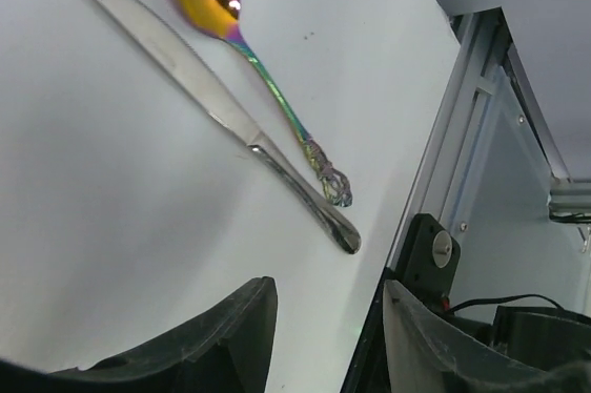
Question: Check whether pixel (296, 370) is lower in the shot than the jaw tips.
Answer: yes

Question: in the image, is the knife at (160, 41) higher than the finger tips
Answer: yes

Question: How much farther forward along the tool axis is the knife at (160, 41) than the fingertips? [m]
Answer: ~0.083 metres

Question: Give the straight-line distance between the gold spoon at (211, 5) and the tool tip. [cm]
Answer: ~12.5 centimetres

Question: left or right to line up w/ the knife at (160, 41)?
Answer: left

